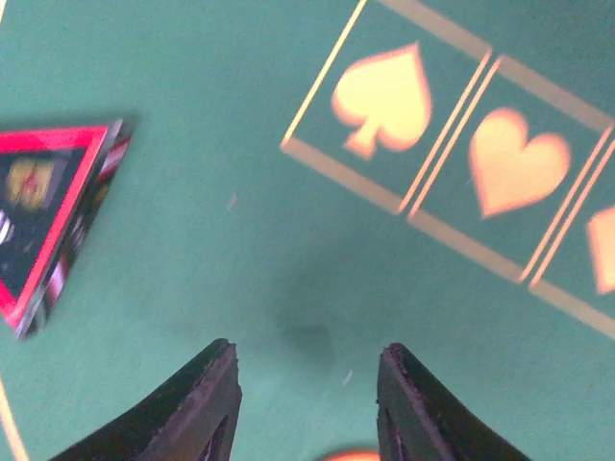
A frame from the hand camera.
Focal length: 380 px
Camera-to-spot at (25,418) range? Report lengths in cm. 12cm.
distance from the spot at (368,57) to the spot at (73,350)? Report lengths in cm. 13cm.
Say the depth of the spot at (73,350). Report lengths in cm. 12cm.
